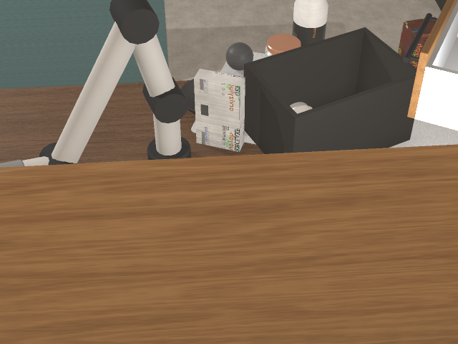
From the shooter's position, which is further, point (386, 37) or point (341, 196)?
point (386, 37)

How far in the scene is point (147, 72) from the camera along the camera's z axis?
1352 mm

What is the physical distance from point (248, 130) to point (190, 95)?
0.180 meters

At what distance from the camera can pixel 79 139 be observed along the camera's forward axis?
139.7 centimetres

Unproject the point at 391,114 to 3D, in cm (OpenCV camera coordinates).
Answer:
(33.1, -11.7, 150.2)

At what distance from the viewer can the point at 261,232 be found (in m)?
0.959

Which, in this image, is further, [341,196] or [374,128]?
[374,128]

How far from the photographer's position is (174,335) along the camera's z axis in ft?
3.601

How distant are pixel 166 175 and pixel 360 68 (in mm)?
890

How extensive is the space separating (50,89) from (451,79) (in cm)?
96.5

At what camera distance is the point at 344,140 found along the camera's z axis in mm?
1480

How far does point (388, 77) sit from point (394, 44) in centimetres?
197.5

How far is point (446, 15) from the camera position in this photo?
1200mm

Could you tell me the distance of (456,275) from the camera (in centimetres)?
105.1

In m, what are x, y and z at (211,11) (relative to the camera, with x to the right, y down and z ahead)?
(-0.087, -0.800, 3.675)

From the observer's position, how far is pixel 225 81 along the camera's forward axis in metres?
1.456

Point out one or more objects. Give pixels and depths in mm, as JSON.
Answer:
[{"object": "ball", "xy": [239, 55], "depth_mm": 1730}]

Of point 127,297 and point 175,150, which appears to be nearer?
point 127,297
